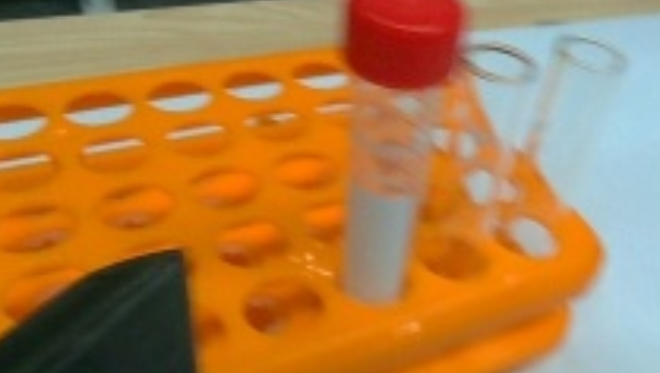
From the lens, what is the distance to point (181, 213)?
18.2 centimetres

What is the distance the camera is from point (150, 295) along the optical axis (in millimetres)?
79

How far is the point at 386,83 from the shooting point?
115mm

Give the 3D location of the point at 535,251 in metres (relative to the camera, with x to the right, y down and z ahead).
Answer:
(0.054, 0.017, 0.176)

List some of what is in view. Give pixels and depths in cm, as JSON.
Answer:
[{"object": "orange rack", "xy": [74, 213], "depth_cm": 18.1}]

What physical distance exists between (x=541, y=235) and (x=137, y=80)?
13.1 centimetres

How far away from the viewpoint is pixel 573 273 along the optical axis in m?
0.172

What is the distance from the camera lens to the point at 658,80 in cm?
34.6

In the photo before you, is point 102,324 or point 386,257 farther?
point 386,257

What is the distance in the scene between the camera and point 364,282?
15.5 centimetres

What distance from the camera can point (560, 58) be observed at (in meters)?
0.147

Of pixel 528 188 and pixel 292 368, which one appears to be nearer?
pixel 292 368

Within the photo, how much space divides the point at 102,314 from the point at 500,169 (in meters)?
0.104

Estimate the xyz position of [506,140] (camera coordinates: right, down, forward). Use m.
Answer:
(0.040, -0.010, 0.152)

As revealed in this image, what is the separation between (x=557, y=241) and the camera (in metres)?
0.178

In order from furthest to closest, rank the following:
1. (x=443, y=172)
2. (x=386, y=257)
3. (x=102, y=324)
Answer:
(x=443, y=172)
(x=386, y=257)
(x=102, y=324)

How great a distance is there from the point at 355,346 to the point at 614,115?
0.221 m
